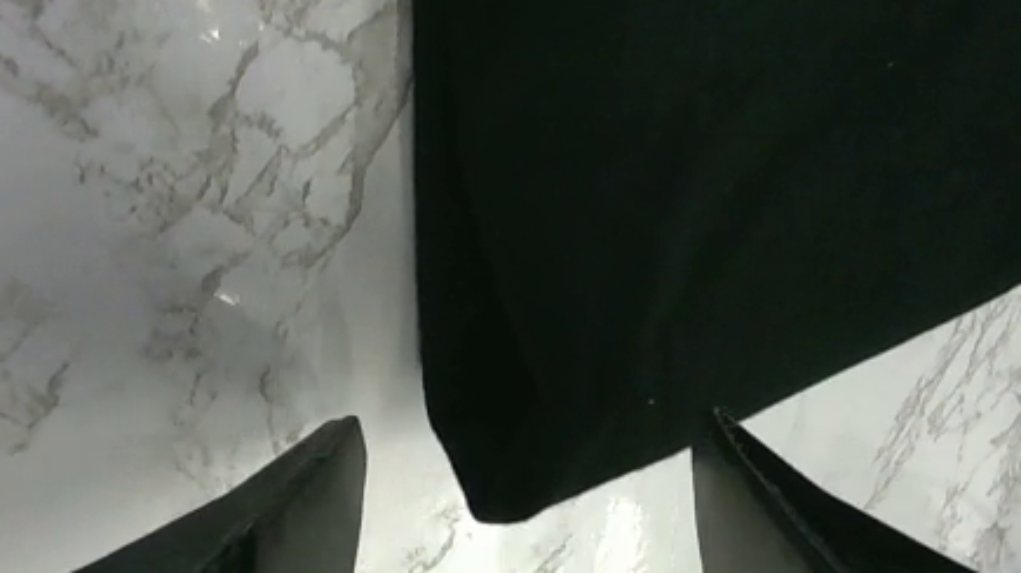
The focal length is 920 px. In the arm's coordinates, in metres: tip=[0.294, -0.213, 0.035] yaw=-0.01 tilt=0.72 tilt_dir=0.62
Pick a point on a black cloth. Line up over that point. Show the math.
Black cloth: pixel (806, 52)
Spot straight below the gripper: (461, 389)
Offset right in the image ≈ 0.080 m
Offset up in the image ≈ 0.050 m
Image right, in the arm's axes = (cos(yaw), sin(yaw)) = (cos(-0.01), sin(-0.01)) = (1.000, -0.010)
Image up, in the arm's axes = (-sin(yaw), cos(yaw)) = (0.010, 1.000)
Move = offset right * image right + offset up * image up = 0.080 * (1.000, -0.010) + 0.050 * (0.010, 1.000) = (0.081, 0.049) m
New position = tip + move = (0.294, -0.213) + (0.081, 0.049) = (0.375, -0.164) m
Distance to move = sqrt(0.081^2 + 0.049^2) = 0.095 m
Lined up before the move (within 0.02 m)? 0.095 >= 0.02, so no
